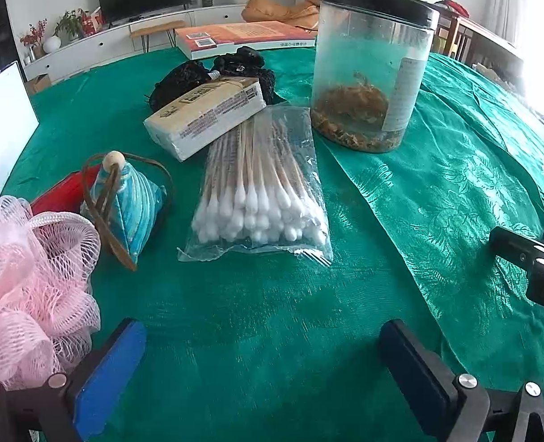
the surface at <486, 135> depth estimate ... 257 mm
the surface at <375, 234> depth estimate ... 152 mm
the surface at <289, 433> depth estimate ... 85 mm
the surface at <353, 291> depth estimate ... 129 mm
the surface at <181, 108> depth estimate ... 179 mm
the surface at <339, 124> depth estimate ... 201 mm
